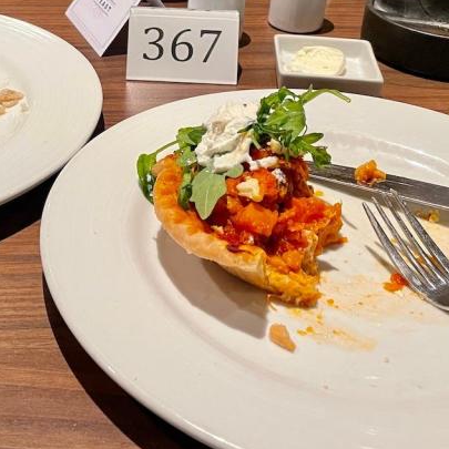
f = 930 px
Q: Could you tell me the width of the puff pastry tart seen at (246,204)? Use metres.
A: 0.083
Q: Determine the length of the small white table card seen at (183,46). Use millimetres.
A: 64
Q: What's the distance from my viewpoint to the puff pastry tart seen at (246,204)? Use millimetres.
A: 392
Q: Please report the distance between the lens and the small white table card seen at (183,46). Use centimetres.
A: 54.0
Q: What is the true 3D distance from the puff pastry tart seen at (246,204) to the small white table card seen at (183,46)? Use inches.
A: 6.6
